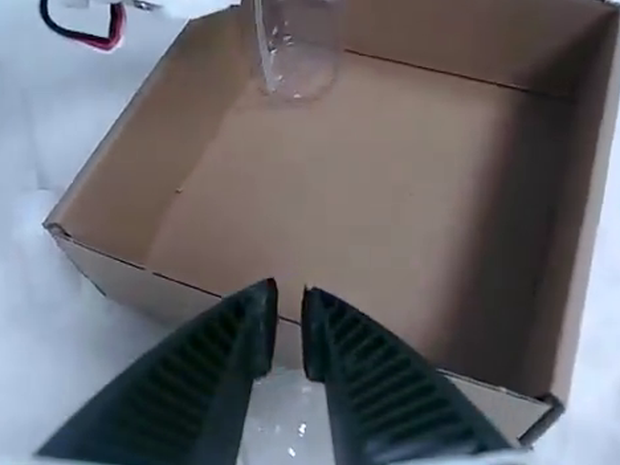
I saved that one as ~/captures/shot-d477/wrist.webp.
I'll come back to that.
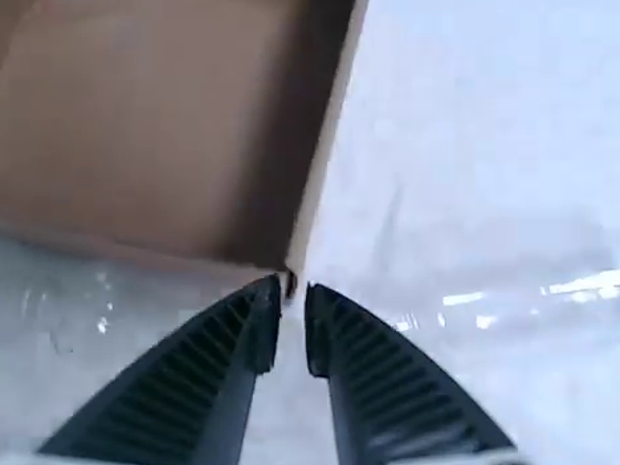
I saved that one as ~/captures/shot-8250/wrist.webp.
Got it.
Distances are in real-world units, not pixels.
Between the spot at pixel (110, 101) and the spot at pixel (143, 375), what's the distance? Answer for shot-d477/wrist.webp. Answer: 21.5 cm
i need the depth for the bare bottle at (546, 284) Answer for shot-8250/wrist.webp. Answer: 25.1 cm
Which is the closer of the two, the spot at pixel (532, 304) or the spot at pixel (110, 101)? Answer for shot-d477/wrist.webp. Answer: the spot at pixel (532, 304)
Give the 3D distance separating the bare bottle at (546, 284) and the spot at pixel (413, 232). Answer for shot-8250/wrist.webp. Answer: 5.7 cm
